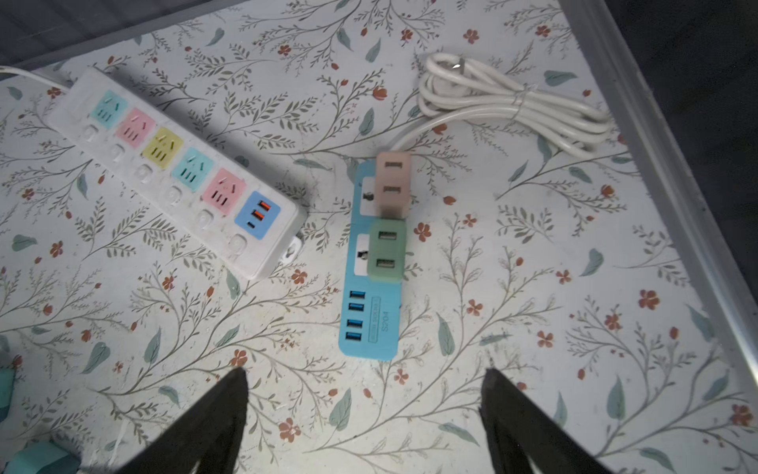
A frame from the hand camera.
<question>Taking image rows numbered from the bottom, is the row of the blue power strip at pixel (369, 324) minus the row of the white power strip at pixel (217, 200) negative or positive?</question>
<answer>negative</answer>
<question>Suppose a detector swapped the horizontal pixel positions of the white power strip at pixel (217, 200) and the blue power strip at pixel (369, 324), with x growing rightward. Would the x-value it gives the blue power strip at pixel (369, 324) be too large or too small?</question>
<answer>too small</answer>
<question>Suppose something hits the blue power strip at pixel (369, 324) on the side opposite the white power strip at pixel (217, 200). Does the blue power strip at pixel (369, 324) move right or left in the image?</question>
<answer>left</answer>
